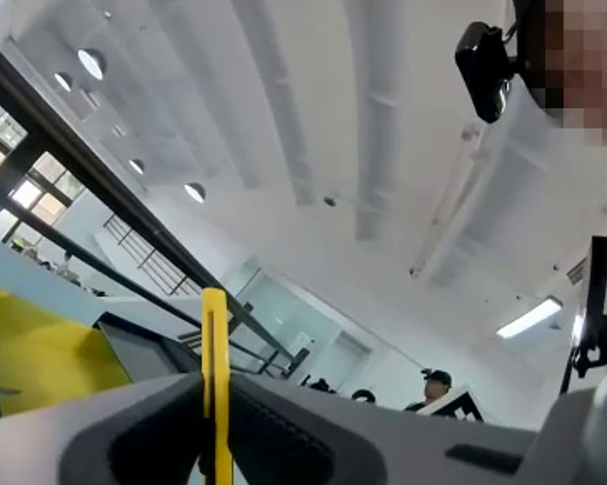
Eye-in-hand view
Comparing the yellow tray located at 52,352 and the point at 382,165, the more distant object is the point at 382,165.
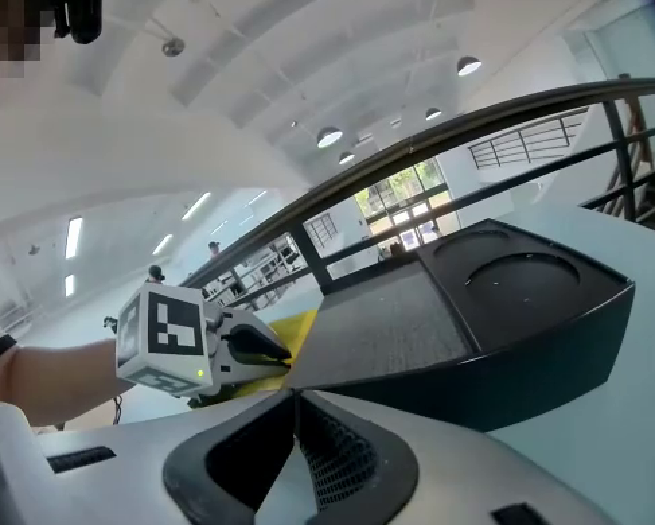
Comparing the point at 307,407 and the point at 379,111, the more distant object is the point at 379,111.
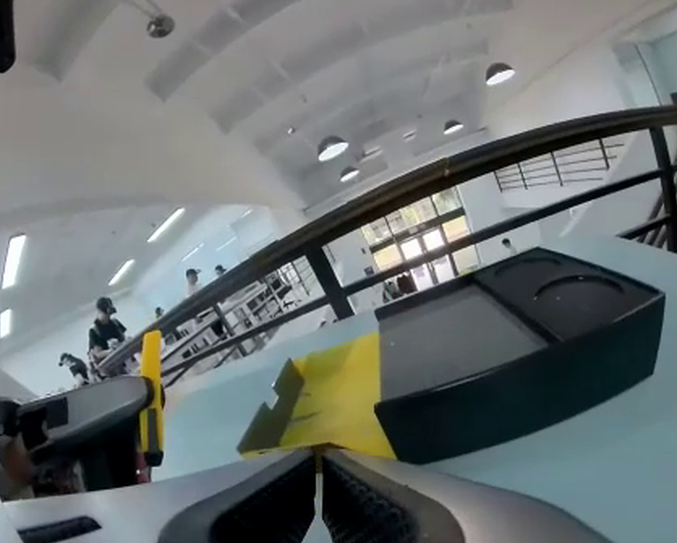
Comparing the box located at 519,336 and the point at 253,164, the more distant object is the point at 253,164.
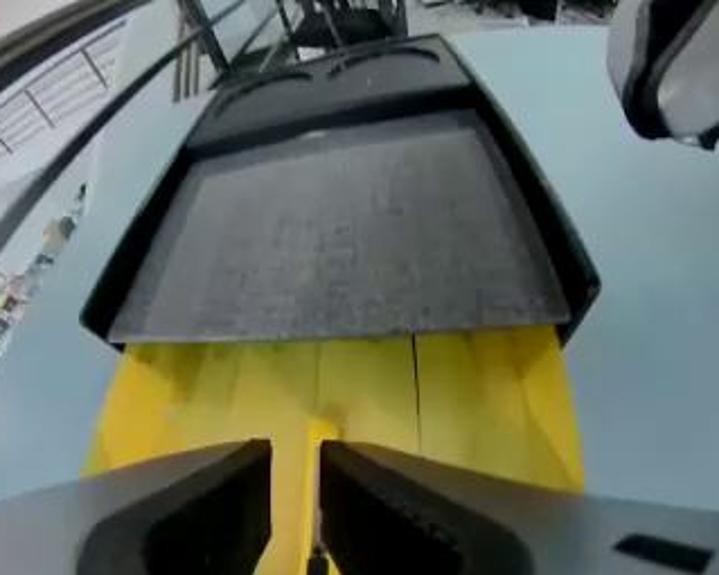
Comparing the point at 400,517 and the packet located at 476,386, the more distant object is the packet located at 476,386.
